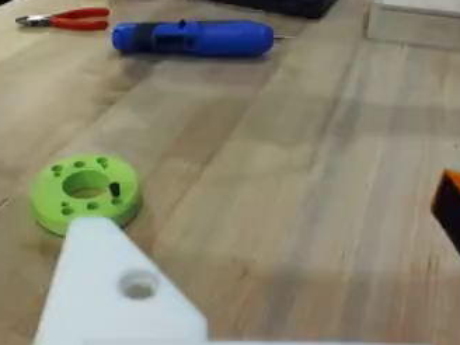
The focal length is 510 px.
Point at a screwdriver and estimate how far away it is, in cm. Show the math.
Position in the image: (194, 39)
Edges: (111, 39), (274, 39)
Span in pixels = 274 - 111 = 163 px
Actual span ≈ 20.6 cm
Depth = focal length * actual span / span in pixels = 510 * 20.6 / 163 = 64.5 cm
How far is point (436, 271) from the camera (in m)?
0.380
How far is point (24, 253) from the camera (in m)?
0.384
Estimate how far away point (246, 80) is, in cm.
61.7
